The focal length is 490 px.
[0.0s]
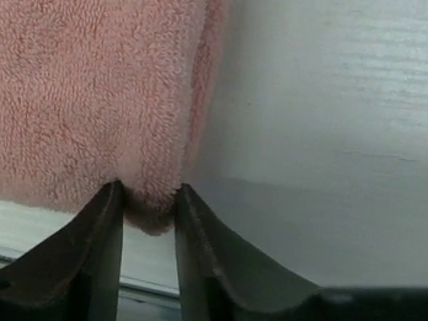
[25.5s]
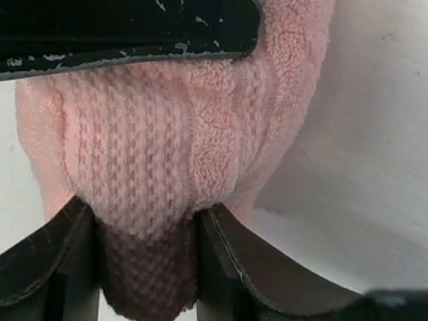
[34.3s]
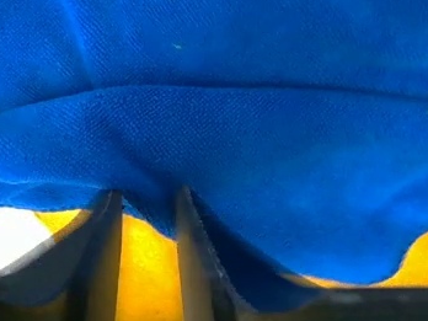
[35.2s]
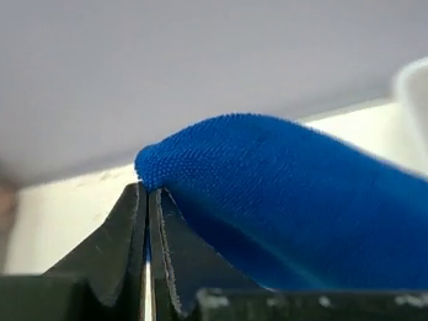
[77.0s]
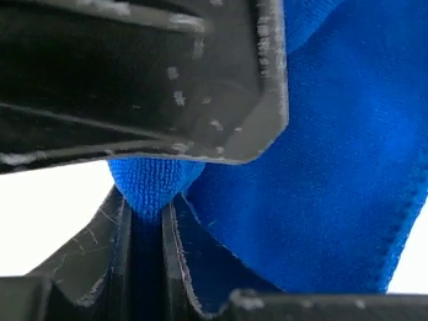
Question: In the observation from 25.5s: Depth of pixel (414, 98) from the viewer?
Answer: 158 millimetres

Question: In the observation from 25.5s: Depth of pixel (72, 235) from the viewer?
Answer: 99 millimetres

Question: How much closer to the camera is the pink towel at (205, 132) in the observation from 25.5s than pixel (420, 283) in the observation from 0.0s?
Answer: 42 millimetres

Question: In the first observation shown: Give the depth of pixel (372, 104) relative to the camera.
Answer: 144 millimetres

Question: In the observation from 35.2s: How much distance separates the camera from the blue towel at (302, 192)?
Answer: 155 millimetres

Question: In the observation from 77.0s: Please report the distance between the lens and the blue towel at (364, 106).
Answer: 157 millimetres

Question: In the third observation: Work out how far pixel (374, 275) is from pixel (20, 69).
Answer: 141 millimetres

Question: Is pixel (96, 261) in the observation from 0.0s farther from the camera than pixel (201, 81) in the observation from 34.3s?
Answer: no

